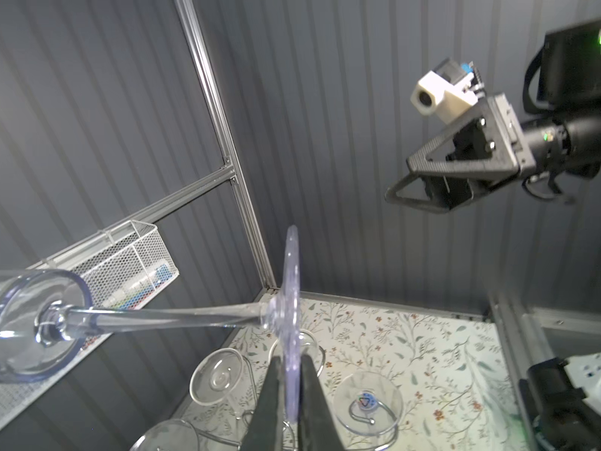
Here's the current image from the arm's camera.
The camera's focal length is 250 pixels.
Distance from camera: which is greater, the spot at (257,323) or the spot at (116,246)?

spot at (116,246)

Of the spot at (187,64) and the spot at (459,61), which has the smaller depth?

spot at (459,61)

closer to camera: the spot at (240,236) or the spot at (122,426)?

spot at (122,426)

What's the camera's distance to the spot at (30,22), in inches? Leave out the unit.

15.8

How far do you reckon the spot at (116,246) is from the spot at (122,426), in inches? Leave out the unit.

14.8

